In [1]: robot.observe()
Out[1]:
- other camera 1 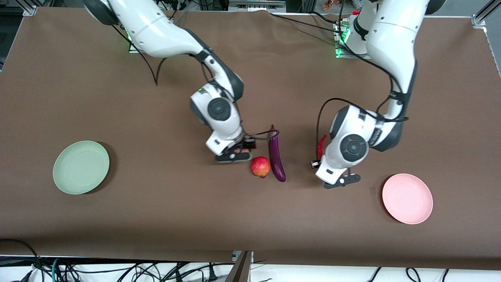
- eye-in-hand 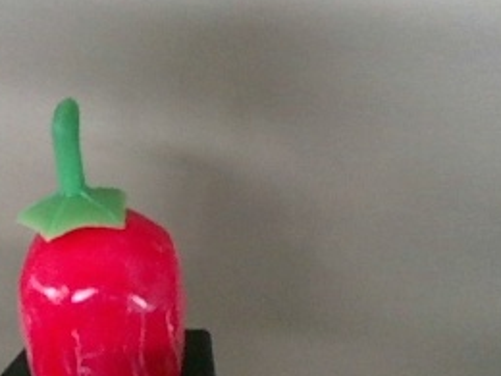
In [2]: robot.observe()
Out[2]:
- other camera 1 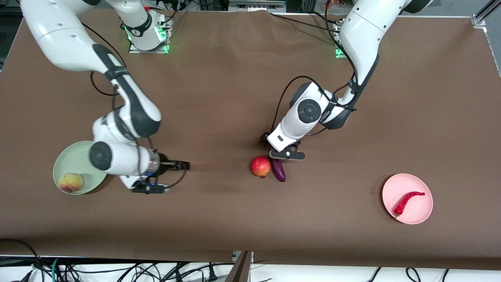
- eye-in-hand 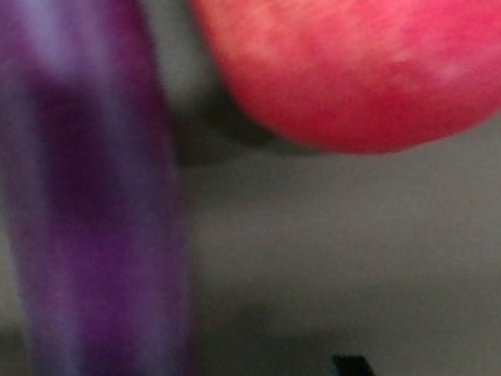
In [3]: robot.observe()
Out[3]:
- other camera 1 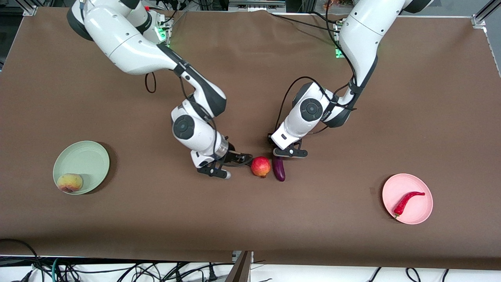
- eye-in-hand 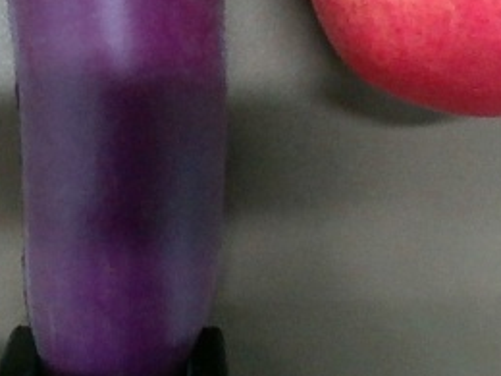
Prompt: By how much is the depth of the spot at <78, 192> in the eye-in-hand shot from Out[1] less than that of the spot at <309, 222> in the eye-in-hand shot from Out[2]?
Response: 2.7 in.

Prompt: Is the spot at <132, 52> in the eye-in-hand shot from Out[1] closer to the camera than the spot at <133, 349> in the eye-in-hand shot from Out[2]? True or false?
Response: False.

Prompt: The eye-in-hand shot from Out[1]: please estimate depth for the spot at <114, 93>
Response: 8.6 in.

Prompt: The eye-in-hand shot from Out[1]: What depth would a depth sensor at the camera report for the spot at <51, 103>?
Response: 8.7 in.

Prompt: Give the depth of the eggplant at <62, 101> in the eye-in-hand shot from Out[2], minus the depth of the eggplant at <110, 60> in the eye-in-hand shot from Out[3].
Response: 1.3 in.

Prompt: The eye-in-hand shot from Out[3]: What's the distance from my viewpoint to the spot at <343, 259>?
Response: 7.4 in.

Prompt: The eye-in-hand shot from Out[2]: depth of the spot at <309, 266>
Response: 8.4 in.

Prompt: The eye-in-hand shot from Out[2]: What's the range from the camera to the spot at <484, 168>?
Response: 8.8 in.

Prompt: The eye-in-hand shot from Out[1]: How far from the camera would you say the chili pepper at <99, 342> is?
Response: 5.1 in.

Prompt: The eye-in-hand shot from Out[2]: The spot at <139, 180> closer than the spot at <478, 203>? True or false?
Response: True.

